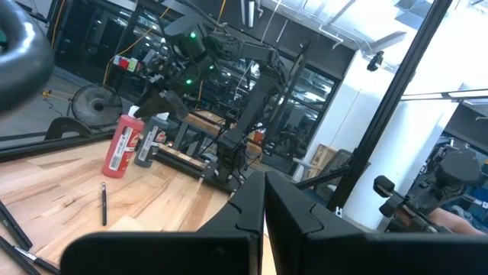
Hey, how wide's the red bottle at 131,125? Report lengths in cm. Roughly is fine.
about 5cm
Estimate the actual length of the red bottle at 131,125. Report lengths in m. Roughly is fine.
about 0.17m
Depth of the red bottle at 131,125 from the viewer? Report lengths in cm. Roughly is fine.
about 53cm
